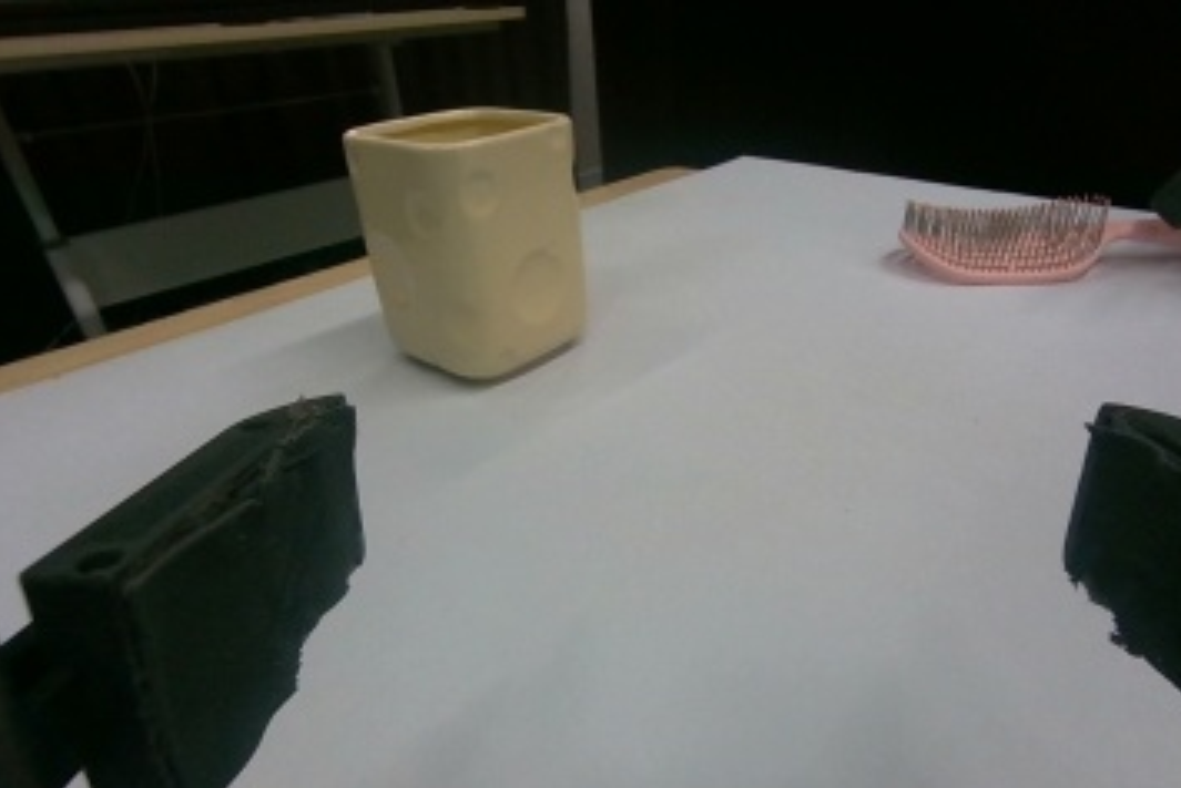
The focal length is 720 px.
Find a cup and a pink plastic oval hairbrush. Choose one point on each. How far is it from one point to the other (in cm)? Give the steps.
Cup: pixel (460, 174), depth ≈ 28.6 cm
Pink plastic oval hairbrush: pixel (1026, 244), depth ≈ 43.5 cm
Gap in the image plane ≈ 30.4 cm
Depth gap = 43.5 - 28.6 = 14.9 cm
Distance = sqrt(gap in the image plane^2 + depth gap^2) = sqrt(30.4^2 + 14.9^2) = 33.9 cm
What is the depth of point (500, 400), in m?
0.328
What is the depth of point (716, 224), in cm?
54.7
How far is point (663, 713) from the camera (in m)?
0.186
